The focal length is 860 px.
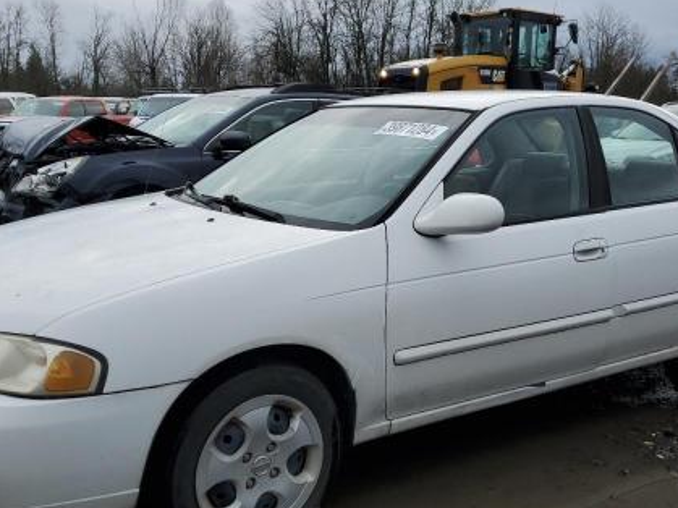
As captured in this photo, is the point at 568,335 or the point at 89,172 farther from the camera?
the point at 89,172

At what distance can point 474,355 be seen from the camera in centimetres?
352

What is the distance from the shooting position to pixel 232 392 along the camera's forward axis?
9.47 ft

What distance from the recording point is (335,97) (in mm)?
8928

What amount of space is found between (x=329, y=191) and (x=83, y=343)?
1378mm

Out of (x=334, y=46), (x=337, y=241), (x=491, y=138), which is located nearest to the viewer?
(x=337, y=241)

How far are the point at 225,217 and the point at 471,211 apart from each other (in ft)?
3.32

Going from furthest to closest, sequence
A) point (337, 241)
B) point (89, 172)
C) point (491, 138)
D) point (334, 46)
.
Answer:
point (334, 46)
point (89, 172)
point (491, 138)
point (337, 241)

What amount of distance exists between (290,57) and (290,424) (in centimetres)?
5439

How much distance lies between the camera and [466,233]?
3368 millimetres

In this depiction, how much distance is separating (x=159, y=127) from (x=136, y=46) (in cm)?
5586

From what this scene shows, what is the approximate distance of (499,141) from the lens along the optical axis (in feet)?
12.6

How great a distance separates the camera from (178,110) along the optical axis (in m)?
9.13

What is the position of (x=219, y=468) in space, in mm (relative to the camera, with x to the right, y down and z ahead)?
(-407, 729, 2924)

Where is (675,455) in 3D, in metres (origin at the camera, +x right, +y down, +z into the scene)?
(1.61, 0.96, 4.12)

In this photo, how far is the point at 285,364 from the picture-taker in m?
3.04

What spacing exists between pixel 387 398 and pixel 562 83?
572 inches

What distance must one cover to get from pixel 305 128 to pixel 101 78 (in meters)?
61.8

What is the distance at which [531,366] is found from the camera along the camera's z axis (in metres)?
3.75

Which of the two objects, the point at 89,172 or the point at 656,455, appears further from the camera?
the point at 89,172

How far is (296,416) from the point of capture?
308 cm

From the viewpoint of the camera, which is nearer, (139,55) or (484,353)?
(484,353)

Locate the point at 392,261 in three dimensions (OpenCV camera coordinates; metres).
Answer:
(0.20, 0.03, 3.26)
